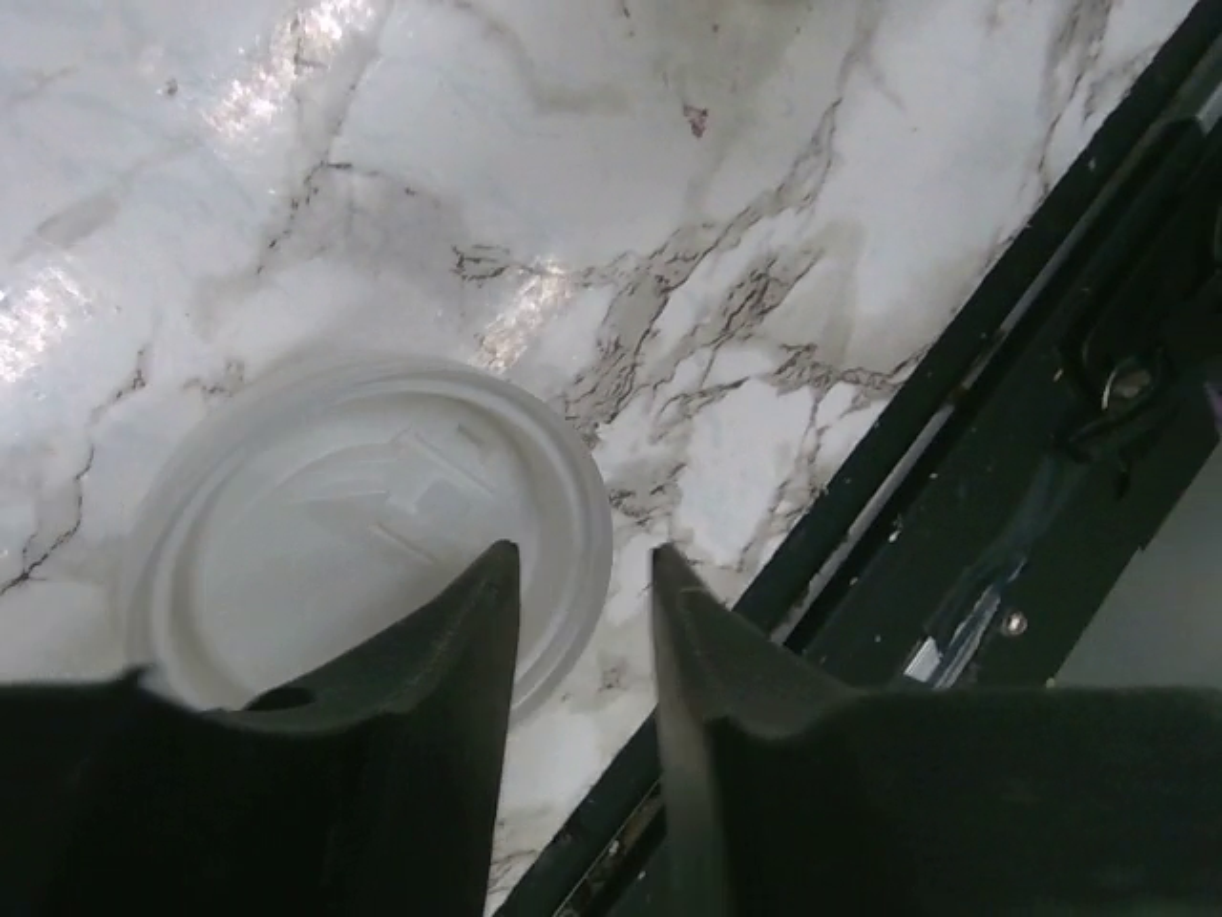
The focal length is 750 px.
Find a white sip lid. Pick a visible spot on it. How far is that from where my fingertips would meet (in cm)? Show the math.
Where the fingertips would meet: at (584, 562), depth ≈ 14.9 cm
White sip lid: at (325, 505), depth ≈ 16.7 cm
Ahead = object depth - fingertip depth = 16.7 - 14.9 = 1.8 cm
Right of the fingertips ≈ -5.9 cm
Down from the fingertips ≈ -1.0 cm
Distance = √(ahead² + right² + down²) = √(1.8² + (-5.9)² + (-1.0)²) = 6.2 cm
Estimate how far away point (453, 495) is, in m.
0.180
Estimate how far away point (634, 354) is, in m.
0.196
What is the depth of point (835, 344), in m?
0.226
